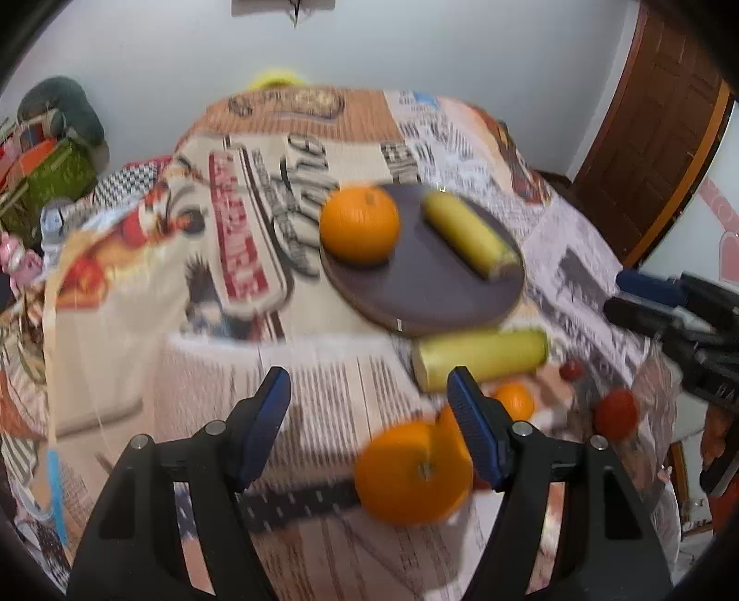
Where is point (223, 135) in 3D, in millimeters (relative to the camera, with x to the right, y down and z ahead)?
(-219, -242, 332)

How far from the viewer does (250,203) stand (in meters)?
0.287

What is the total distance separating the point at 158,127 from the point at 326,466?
1.441 m

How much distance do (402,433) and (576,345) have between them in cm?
21.1

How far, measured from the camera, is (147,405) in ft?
0.481

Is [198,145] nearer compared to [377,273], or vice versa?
[377,273]

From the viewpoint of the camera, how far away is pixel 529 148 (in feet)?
4.835

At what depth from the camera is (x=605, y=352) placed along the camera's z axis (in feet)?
0.737

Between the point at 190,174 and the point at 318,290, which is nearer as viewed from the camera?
the point at 318,290

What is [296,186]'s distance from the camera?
0.311 m

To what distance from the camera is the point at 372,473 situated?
0.120m

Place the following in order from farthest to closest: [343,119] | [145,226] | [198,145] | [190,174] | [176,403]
1. [343,119]
2. [198,145]
3. [190,174]
4. [145,226]
5. [176,403]

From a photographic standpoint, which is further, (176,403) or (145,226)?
(145,226)

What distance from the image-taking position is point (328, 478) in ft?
0.467

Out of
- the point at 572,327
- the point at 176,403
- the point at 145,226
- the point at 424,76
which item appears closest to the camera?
the point at 176,403

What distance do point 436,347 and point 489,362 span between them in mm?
40

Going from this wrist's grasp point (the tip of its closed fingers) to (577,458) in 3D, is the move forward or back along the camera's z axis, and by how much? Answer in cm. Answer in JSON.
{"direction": "back", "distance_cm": 7.5}

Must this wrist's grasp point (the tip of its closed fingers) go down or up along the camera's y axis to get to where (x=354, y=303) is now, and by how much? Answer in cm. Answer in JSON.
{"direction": "up", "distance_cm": 3.1}

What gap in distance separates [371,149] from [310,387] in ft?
1.175

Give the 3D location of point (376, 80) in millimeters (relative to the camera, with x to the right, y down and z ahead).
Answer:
(27, -978, 1001)

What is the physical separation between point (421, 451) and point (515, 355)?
0.327ft

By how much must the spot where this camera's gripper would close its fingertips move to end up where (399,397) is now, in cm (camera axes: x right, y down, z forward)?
(2.0, 3.1, 5.0)

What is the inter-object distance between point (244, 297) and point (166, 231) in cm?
11.4

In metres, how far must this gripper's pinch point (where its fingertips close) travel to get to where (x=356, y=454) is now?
0.065

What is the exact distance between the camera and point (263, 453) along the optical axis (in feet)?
0.254

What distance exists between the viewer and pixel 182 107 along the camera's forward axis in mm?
815

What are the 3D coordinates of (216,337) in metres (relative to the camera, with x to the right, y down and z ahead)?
(-0.111, 0.028, 0.182)
